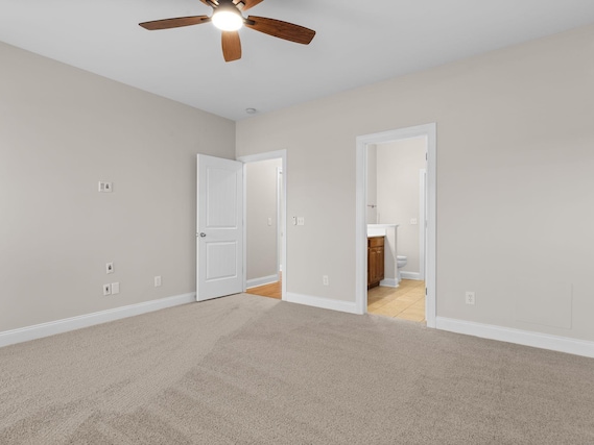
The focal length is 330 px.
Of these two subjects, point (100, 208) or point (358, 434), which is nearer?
point (358, 434)

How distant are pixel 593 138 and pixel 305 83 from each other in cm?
274

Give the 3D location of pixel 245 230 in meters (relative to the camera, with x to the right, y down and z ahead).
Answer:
(-0.83, 0.14, 5.28)

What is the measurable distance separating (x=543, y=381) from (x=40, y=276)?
429 centimetres

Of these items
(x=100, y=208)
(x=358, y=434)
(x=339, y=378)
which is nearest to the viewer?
(x=358, y=434)

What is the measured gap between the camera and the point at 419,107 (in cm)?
356

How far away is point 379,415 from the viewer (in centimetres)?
188

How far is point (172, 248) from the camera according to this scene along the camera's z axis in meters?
4.33

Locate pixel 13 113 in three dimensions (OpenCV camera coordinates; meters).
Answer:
(-2.61, -1.01, 2.95)

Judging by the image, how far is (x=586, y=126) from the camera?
275 centimetres

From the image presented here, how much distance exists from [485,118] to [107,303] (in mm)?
4411

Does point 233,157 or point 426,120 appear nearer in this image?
point 426,120

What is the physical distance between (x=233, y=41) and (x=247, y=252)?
369 centimetres

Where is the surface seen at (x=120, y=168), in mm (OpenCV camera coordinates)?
(-2055, -631, 3763)

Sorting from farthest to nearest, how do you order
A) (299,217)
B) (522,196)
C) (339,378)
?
(299,217) > (522,196) > (339,378)

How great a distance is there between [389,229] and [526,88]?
10.3ft

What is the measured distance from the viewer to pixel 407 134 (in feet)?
12.0

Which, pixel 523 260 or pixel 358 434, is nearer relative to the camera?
pixel 358 434

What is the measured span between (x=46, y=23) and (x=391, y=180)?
574cm

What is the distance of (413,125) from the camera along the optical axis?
3589mm

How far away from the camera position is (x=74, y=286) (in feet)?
11.0

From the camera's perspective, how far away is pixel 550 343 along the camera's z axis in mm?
2862

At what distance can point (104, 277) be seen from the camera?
3.63 m
